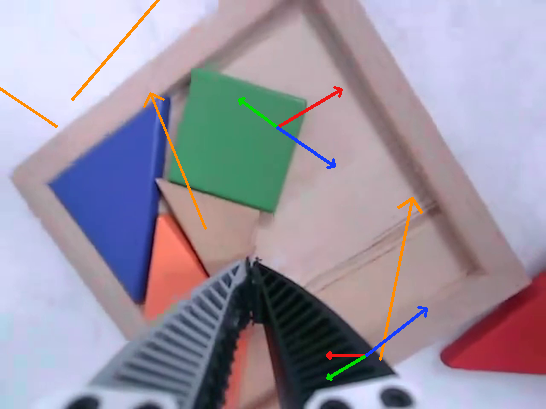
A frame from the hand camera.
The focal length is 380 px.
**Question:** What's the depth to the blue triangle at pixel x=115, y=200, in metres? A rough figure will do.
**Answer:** roughly 0.13 m

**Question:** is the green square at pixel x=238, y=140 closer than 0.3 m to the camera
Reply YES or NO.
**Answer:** YES

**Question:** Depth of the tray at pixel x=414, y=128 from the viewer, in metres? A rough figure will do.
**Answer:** roughly 0.12 m

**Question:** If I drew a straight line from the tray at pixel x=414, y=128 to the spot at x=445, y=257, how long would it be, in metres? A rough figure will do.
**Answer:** roughly 0.04 m

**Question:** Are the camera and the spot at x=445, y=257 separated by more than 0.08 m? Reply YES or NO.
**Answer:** YES

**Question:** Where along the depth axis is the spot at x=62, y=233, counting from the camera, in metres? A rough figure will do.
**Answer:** roughly 0.13 m

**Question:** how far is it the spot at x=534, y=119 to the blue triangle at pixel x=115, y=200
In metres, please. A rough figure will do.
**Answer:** roughly 0.14 m

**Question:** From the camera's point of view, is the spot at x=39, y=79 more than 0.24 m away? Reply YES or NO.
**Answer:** NO

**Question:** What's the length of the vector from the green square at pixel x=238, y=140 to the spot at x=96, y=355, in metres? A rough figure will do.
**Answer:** roughly 0.09 m

